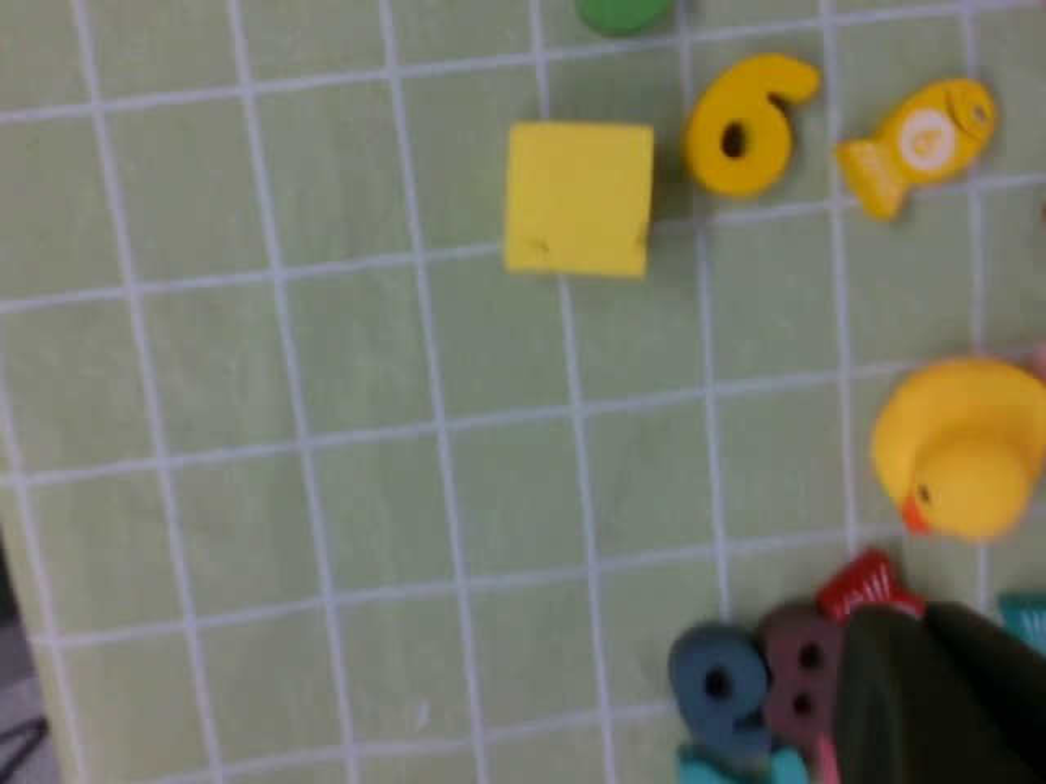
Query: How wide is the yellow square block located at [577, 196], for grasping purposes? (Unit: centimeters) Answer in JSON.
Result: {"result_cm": 3.8}
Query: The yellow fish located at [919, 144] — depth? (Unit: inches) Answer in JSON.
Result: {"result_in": 10.8}
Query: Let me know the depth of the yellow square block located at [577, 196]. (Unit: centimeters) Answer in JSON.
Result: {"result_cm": 25.3}
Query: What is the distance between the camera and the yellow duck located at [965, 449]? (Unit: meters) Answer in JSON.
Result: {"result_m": 0.280}
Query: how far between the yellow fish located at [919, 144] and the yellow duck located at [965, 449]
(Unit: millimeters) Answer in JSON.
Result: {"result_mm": 86}
